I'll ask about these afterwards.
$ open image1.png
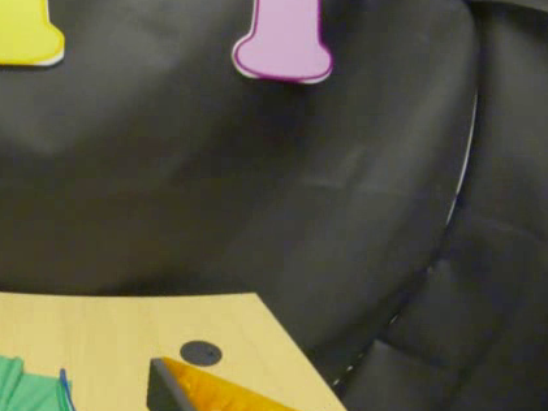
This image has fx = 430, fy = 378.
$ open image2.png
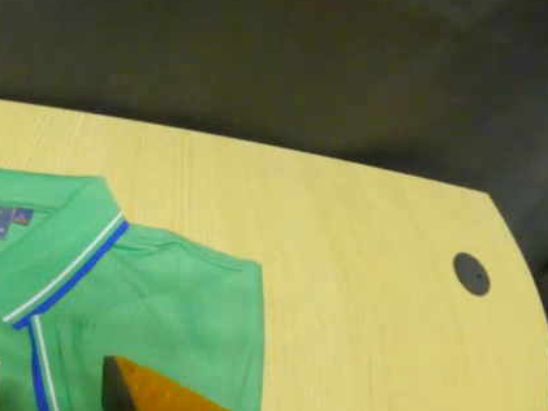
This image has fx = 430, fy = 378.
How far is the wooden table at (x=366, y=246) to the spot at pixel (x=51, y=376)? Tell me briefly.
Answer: About 26.5cm, straight-line.
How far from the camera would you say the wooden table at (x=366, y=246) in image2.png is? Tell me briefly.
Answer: Roughly 35.2cm.
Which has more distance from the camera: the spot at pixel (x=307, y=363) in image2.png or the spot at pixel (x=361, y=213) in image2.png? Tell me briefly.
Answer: The spot at pixel (x=361, y=213) in image2.png, by depth.
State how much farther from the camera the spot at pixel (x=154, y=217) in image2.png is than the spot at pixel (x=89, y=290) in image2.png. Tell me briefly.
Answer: 6.7cm farther.
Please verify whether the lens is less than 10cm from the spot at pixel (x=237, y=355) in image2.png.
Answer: No.
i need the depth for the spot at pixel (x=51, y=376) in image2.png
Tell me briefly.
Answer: Approximately 16.3cm.
